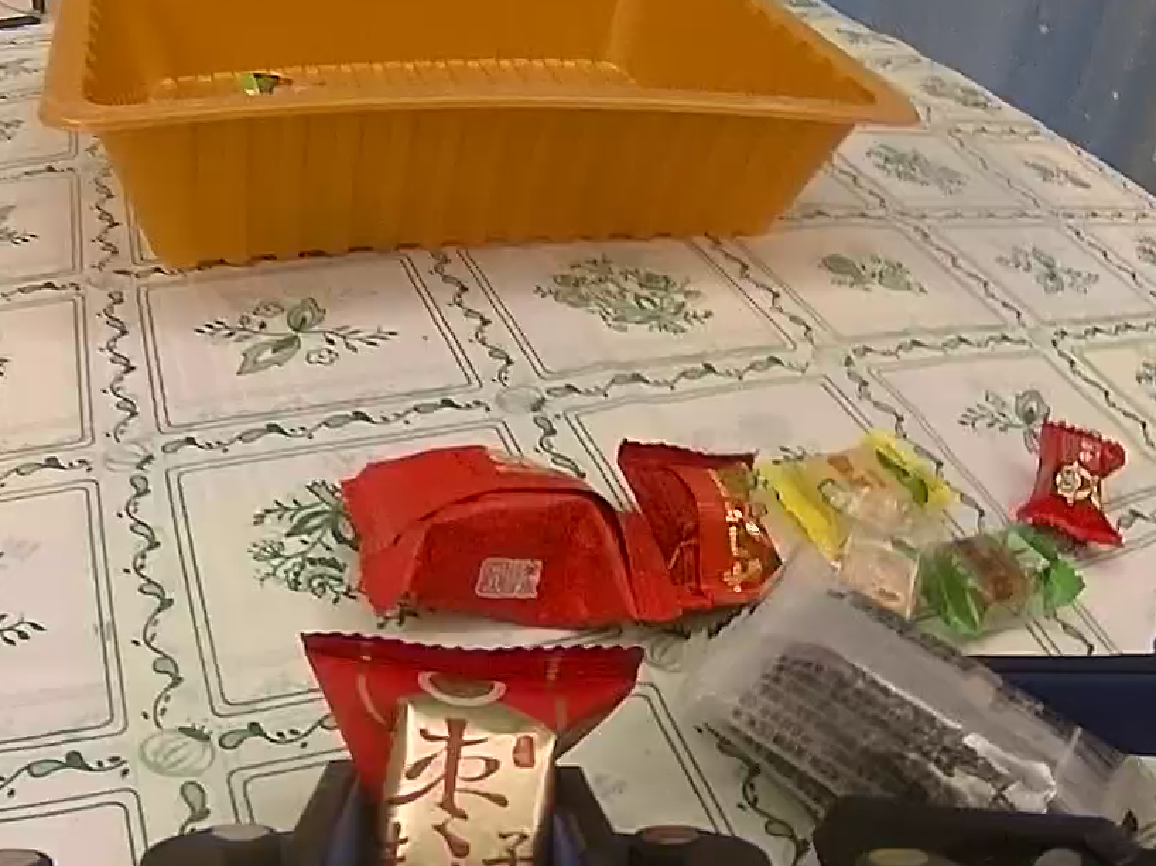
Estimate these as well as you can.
Splitting the image with a vertical line between the red candy at <1064, 502> and the large red snack packet at <491, 534>, is the large red snack packet at <491, 534> in the left or right part? Answer: left
In a horizontally flipped copy of this photo, is the large red snack packet at <491, 534> to the right or left of the red candy at <1064, 502>? Answer: right
